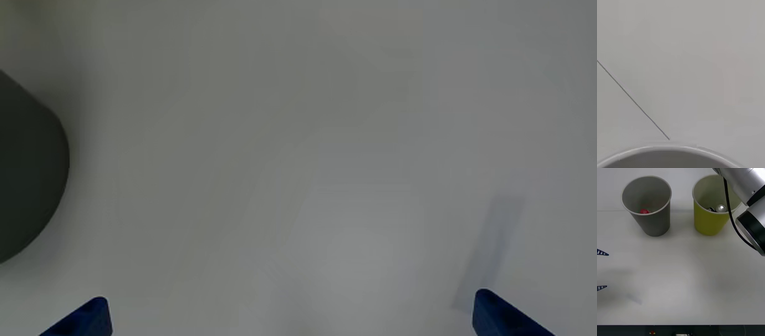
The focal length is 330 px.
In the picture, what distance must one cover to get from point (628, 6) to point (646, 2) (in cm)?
3.7

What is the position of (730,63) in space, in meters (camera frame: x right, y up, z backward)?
(0.083, 0.035, -0.552)

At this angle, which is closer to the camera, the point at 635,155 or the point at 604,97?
the point at 635,155

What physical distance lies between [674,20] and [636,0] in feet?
0.334

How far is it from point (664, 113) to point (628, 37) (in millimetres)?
176

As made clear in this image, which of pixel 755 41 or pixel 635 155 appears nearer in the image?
pixel 635 155

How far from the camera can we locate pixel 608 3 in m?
0.664

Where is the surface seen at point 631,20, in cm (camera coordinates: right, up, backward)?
(-9.9, 12.5, -63.1)

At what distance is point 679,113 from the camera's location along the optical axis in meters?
0.525

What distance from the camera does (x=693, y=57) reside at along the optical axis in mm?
569

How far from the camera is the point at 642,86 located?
558mm

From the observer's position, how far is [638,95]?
55.1cm

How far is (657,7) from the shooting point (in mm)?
635

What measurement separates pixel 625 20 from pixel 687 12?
12.4 centimetres

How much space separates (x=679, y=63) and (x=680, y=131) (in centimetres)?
12.0

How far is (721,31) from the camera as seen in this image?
58.6cm

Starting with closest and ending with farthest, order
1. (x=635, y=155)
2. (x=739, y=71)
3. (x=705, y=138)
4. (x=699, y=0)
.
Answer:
(x=635, y=155), (x=705, y=138), (x=739, y=71), (x=699, y=0)

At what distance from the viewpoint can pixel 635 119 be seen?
53.1 cm

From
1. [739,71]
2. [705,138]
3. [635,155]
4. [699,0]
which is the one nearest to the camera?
[635,155]

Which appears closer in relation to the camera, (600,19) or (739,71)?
(739,71)

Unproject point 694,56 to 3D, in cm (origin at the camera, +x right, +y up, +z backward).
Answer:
(2.3, 4.9, -57.0)

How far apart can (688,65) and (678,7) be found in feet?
0.441

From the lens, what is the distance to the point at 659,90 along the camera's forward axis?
550mm
